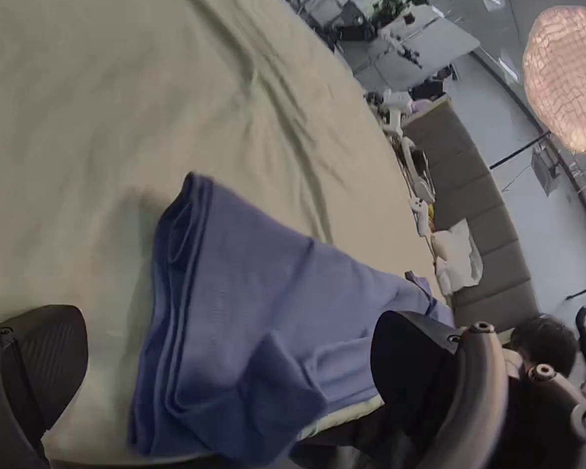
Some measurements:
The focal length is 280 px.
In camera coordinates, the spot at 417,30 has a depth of 112.9 in.
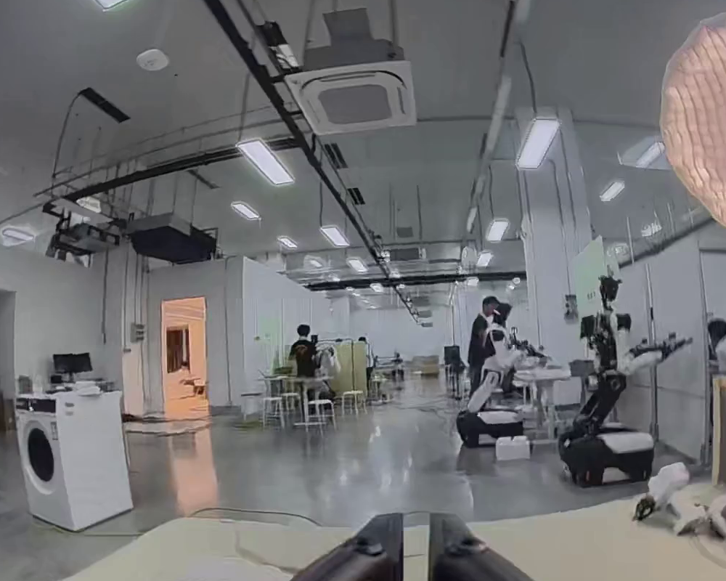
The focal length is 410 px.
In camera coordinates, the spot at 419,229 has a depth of 359.7 in.
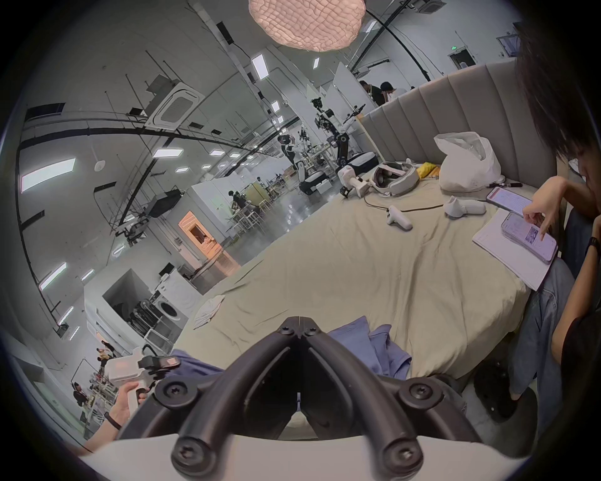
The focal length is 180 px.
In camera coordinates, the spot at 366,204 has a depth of 31.8 in.
